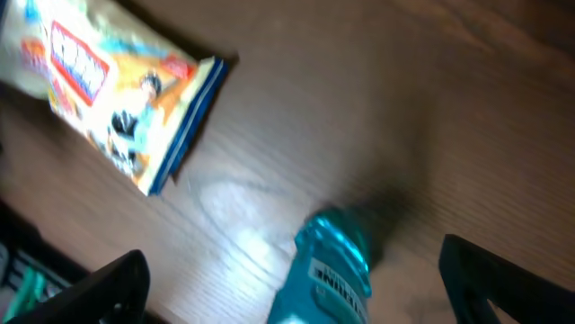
Query: With zero at the image's left edge, would a horizontal ruler reading at the blue bottle at (324, 293) exceed one at the packet at (127, 88)?
A: no
B: yes
Result: B: yes
Query: Suppose the picture is spun 180°: on which side of the blue bottle at (324, 293) does the packet at (127, 88) land, right or left?
A: left
B: right
Result: B: right
